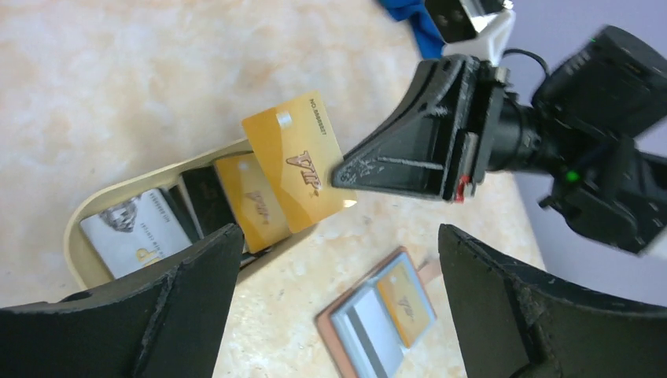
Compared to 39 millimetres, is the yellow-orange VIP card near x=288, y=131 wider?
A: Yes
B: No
A
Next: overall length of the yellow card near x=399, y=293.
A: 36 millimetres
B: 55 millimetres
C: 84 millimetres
C
